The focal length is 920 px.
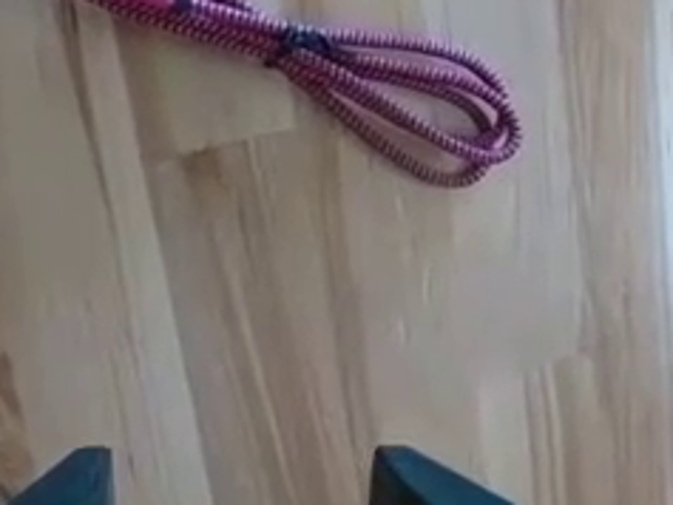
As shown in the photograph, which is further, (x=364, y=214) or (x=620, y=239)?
(x=620, y=239)

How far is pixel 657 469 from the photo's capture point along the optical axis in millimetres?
327

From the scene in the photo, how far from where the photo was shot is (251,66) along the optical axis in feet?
0.80

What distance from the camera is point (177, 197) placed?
0.23 m

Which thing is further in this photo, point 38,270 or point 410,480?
point 38,270

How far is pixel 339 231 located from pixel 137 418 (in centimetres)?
7.6

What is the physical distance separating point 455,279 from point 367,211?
0.04 meters

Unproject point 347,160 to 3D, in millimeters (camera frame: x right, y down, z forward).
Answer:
(2, -25, 259)

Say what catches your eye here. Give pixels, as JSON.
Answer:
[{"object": "magenta cable", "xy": [251, 18]}]

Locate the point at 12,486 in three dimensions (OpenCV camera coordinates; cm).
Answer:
(-8.1, 5.9, 21.8)

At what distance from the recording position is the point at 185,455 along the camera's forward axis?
24.1 cm

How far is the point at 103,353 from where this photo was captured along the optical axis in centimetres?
22.8

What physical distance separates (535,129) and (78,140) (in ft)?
0.45

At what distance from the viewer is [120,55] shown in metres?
0.23

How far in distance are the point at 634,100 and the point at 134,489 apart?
0.19m

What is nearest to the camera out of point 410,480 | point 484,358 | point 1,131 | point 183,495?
point 410,480

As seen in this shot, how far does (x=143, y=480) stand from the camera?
0.24m

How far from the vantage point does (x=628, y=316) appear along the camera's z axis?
314 mm
